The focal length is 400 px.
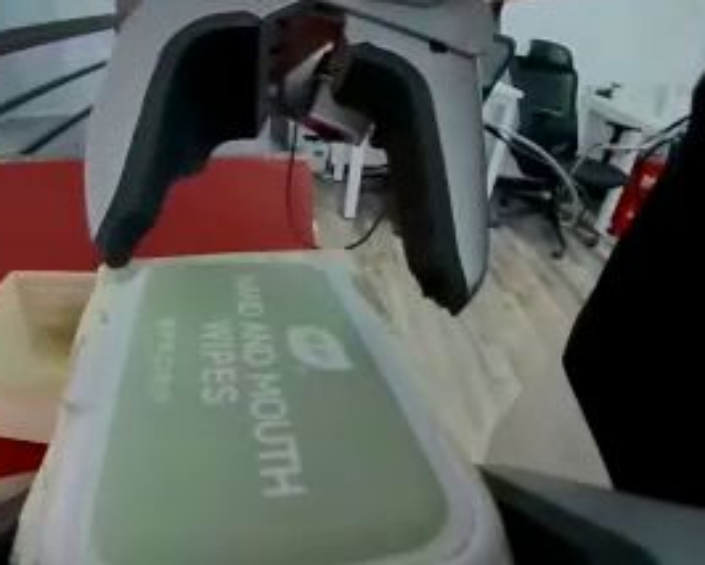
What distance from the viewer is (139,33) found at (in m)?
0.104

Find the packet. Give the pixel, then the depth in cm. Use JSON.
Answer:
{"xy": [261, 439], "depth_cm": 8.5}

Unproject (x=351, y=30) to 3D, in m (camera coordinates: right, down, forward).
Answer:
(0.002, -0.083, 0.119)

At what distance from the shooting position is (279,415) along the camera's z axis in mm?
92

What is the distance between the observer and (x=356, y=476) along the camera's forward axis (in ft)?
0.268

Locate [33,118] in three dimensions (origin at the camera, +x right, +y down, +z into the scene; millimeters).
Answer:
(-3401, -1829, 3251)

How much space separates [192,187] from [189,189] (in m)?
0.012

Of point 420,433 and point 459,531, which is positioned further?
point 420,433

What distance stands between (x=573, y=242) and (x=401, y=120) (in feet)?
8.744

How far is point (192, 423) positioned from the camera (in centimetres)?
8.5

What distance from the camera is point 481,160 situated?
0.124 m

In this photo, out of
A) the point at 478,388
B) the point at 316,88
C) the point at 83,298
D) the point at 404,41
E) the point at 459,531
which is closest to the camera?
the point at 459,531

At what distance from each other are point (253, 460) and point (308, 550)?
0.023 meters

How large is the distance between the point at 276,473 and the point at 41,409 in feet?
0.777

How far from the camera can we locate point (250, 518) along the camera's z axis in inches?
2.70

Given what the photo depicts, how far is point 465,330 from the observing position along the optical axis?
1.623m

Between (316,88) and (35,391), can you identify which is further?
(35,391)

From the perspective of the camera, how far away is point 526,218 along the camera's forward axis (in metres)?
2.531
